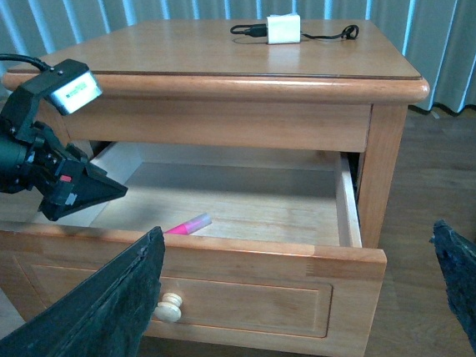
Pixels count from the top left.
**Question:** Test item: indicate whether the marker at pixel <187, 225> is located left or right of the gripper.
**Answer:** Left

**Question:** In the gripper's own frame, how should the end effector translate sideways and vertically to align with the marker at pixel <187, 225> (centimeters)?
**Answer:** Left: 11.1 cm, down: 21.5 cm

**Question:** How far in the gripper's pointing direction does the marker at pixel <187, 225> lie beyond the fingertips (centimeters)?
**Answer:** 25.0 cm

